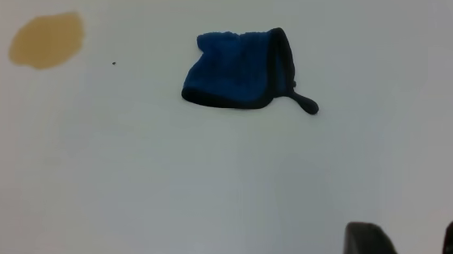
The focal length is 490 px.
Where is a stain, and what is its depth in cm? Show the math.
Location: (49, 39)
Endpoints: (10, 46), (83, 37)
Span in the image = √((83 − 10)² + (46 − 37)²) = 74 px
Actual span ≈ 8.8 cm
Distance = focal length × actual span / span in the image = 490 × 8.8 / 74 = 58.3 cm
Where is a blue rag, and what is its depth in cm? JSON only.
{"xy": [243, 70], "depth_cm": 58.0}
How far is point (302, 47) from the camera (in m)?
0.60
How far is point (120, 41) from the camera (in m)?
0.61
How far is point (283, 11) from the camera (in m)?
0.64
